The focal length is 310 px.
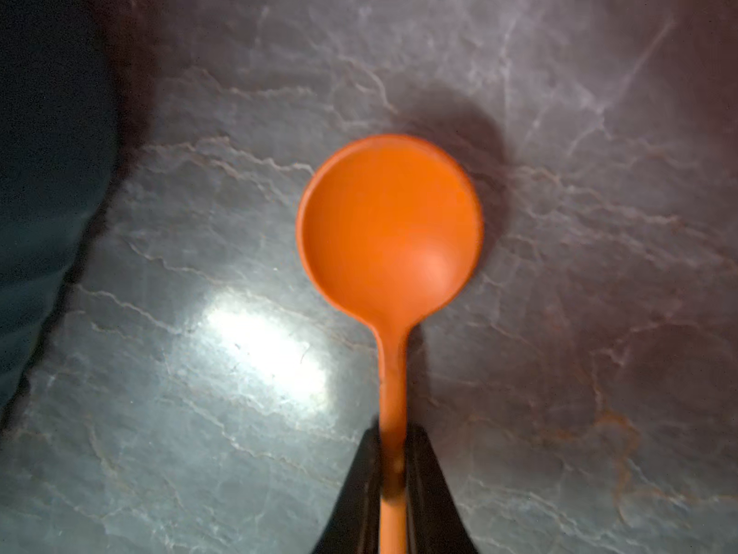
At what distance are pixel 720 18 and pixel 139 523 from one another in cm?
21.4

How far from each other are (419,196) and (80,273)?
9.7 cm

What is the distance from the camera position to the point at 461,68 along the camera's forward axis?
0.07 m

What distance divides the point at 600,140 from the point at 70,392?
0.545 ft

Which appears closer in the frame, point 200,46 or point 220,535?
point 200,46

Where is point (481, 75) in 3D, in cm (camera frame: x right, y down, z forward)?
(2.6, -4.3, 6.8)

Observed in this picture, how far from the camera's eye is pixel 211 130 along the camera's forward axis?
7.9 cm

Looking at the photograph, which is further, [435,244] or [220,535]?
[220,535]

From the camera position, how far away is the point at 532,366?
85 mm

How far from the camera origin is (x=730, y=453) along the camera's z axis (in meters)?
0.08

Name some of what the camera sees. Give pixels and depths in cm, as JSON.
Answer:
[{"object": "orange spoon", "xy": [388, 225], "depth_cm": 7.5}]

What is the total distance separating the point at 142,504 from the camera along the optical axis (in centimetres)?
11.7

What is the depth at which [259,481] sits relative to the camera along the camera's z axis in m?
0.11

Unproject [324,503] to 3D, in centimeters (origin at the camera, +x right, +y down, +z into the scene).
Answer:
(-1.4, 7.1, 10.7)

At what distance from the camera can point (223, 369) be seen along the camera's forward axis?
98mm

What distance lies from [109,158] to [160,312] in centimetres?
4.0

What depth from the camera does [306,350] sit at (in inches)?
3.65
